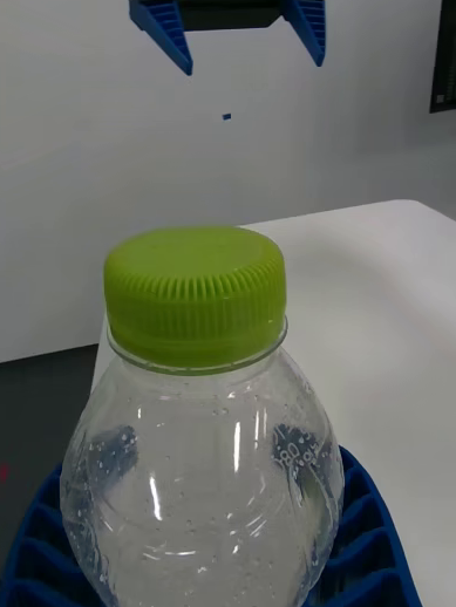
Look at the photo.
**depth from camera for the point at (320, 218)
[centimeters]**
89.2 centimeters.

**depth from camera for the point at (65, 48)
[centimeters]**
138.4 centimeters.

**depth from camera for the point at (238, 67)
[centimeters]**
152.2 centimeters.

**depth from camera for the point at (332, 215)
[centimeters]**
90.3 centimeters.

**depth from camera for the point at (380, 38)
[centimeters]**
157.4 centimeters.

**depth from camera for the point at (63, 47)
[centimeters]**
138.2 centimeters.

